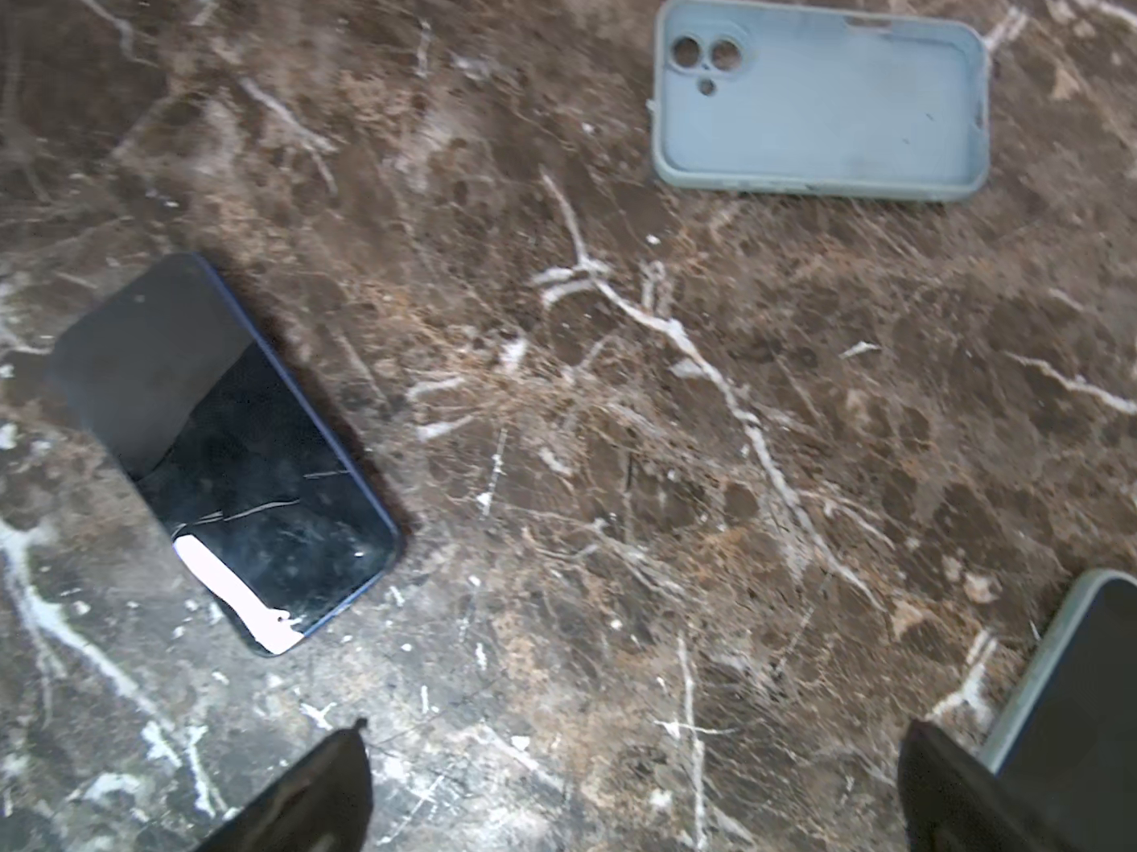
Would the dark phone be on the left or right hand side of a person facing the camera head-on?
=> right
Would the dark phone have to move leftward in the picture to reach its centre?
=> no
